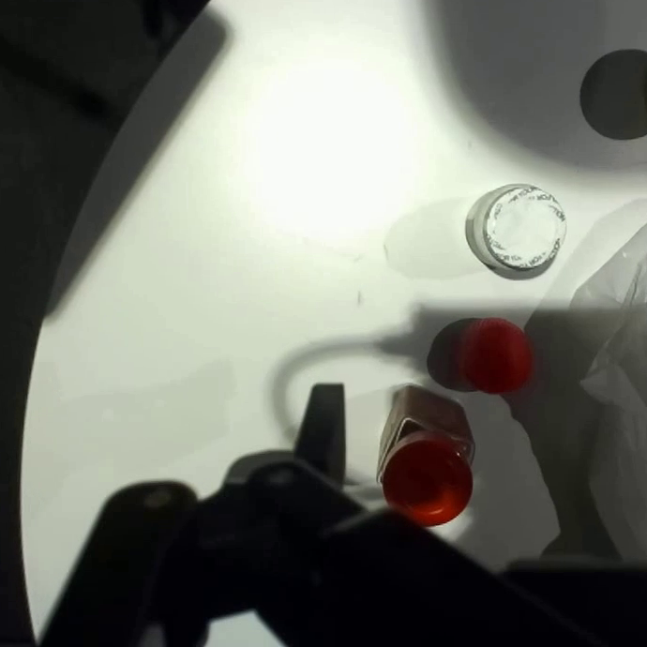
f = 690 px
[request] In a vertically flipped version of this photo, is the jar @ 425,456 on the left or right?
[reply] Right.
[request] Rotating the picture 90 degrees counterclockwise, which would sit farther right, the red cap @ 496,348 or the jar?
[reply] The jar.
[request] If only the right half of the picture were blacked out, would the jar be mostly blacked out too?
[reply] Yes.
